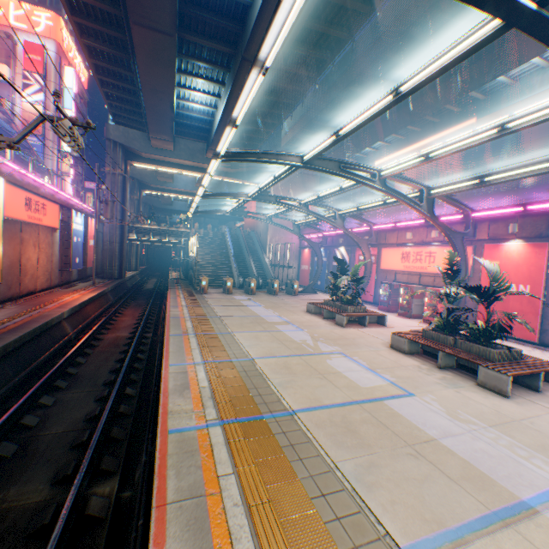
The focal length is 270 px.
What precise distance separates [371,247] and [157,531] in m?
21.4

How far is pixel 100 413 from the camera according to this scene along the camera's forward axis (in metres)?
6.98

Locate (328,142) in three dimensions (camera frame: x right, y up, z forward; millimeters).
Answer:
(1721, 4160, 8672)

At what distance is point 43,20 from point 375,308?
63409 mm

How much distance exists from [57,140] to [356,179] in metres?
53.8

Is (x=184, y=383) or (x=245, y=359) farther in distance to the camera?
(x=245, y=359)

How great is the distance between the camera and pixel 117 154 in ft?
90.4

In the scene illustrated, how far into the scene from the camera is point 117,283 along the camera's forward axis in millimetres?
25781

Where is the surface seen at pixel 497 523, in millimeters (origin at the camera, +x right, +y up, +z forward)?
(2724, -3050, 3359)

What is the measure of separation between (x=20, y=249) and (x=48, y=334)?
20.5 feet

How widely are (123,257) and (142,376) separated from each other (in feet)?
77.7

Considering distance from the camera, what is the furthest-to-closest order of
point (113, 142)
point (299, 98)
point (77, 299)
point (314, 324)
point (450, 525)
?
point (113, 142)
point (299, 98)
point (77, 299)
point (314, 324)
point (450, 525)

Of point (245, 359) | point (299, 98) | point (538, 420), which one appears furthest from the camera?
point (299, 98)

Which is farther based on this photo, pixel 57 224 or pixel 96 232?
pixel 96 232

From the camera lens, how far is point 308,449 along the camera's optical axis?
4.50 metres

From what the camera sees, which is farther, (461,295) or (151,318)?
(151,318)

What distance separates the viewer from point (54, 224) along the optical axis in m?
17.8

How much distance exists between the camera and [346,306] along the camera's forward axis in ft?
47.0

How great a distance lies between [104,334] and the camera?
13875 mm

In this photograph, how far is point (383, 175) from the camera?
11.5 metres

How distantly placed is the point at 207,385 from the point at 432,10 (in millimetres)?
19327

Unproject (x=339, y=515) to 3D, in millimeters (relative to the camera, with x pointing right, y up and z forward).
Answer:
(793, -2946, 3361)

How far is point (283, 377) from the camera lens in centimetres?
714
